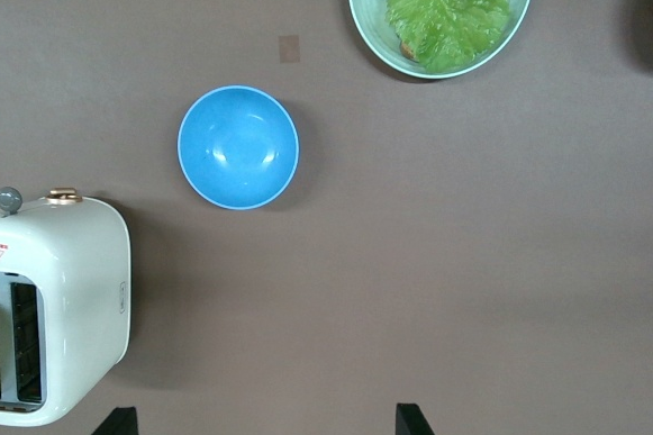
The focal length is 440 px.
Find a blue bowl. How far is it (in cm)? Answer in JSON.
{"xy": [239, 148], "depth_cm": 52.2}
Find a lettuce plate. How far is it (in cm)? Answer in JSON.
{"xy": [365, 24], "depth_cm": 48.1}
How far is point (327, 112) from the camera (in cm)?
52.2
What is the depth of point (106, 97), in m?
0.526
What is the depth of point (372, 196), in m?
0.543
